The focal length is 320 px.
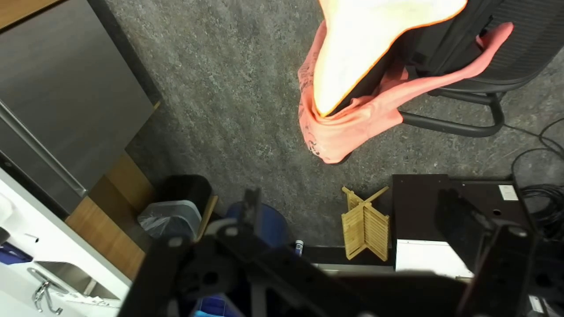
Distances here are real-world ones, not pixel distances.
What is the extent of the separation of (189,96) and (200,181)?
2.322 feet

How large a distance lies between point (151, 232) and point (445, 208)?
235.5 centimetres

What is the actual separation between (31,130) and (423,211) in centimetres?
175.6

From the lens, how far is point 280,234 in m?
2.380

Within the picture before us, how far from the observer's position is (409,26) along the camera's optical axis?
1.521 ft

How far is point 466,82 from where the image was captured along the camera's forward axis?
93.5cm

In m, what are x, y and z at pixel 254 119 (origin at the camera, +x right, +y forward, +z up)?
(-0.164, 1.853, 0.229)

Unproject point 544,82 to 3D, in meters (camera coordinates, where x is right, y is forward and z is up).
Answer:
(1.106, 1.368, 0.322)

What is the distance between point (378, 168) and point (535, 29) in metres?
1.133

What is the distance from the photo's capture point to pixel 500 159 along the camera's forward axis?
1.683 m

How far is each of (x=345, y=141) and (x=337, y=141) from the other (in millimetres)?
15

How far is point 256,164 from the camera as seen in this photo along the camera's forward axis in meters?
2.118

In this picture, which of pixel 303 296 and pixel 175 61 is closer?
pixel 303 296

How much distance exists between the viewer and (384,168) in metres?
1.907

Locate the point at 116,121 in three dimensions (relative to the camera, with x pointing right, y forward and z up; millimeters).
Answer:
(-794, 1538, 180)

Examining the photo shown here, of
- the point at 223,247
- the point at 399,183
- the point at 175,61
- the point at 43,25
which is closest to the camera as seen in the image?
the point at 223,247

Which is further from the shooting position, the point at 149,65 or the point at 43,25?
the point at 149,65

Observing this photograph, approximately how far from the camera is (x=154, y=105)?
1.872 metres

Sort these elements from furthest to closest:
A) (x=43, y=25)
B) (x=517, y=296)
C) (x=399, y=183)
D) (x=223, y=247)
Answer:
(x=399, y=183) → (x=43, y=25) → (x=223, y=247) → (x=517, y=296)

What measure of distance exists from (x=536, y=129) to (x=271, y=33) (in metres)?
1.319

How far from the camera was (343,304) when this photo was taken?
7.4 cm

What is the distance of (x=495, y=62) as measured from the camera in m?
0.912

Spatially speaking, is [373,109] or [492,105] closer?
[373,109]
